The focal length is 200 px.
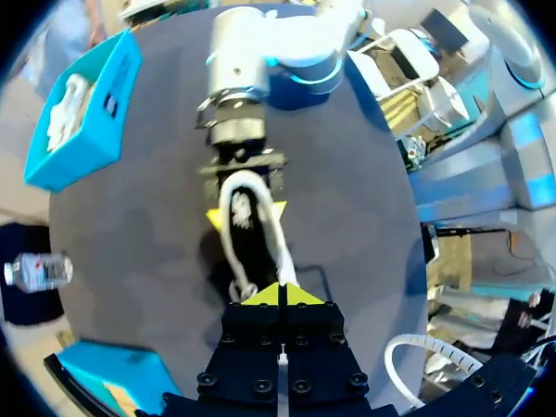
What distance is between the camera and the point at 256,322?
73 mm

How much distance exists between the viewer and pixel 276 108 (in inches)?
14.78

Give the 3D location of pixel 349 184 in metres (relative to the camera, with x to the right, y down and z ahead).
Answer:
(0.142, -0.047, 0.370)

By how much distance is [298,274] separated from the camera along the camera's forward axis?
0.331m

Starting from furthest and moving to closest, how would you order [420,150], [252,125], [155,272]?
1. [420,150]
2. [155,272]
3. [252,125]

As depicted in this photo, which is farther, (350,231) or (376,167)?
(376,167)

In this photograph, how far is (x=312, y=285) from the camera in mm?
330

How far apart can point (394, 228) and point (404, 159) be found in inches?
30.50

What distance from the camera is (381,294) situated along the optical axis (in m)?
0.344

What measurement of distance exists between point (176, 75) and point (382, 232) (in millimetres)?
610

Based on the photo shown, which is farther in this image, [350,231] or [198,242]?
[350,231]

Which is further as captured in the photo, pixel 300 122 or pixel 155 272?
pixel 300 122

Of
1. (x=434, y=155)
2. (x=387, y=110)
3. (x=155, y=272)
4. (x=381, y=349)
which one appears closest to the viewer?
(x=155, y=272)

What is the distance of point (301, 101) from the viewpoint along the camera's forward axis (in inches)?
15.21

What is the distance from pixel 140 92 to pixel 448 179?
970 mm

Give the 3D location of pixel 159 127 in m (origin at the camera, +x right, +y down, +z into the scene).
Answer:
(-0.253, -0.172, 0.337)

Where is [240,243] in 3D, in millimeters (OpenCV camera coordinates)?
(-59, 55, 302)

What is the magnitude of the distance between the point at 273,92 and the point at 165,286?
0.454 m

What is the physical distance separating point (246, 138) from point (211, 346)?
0.357m

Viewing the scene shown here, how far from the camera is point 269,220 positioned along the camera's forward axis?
0.265 meters

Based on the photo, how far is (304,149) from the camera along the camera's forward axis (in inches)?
14.50

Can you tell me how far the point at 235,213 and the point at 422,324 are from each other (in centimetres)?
53.8

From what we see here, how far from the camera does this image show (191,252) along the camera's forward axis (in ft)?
1.024
